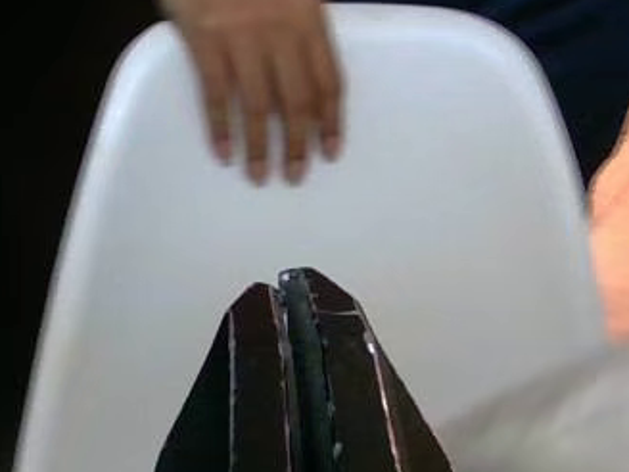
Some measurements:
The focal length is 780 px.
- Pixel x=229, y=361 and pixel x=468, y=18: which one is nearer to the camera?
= pixel x=229, y=361
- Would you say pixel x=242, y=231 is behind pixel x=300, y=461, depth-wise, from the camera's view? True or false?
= true
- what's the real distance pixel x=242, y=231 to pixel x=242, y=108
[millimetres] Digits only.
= 70
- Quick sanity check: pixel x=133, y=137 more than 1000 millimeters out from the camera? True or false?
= false
